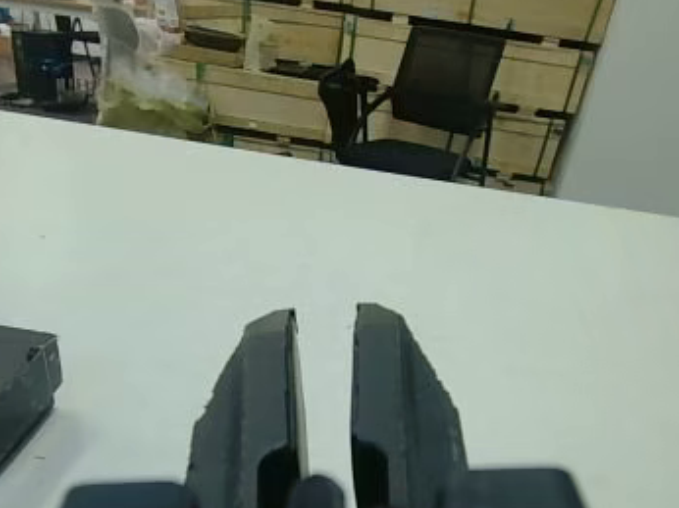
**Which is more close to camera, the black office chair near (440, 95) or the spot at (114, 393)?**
spot at (114, 393)

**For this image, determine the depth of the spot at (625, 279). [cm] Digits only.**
50

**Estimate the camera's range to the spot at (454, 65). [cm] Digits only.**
254

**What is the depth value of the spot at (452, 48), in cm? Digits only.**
253

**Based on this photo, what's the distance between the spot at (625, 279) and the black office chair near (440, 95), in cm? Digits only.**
218

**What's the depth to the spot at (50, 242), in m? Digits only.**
0.42

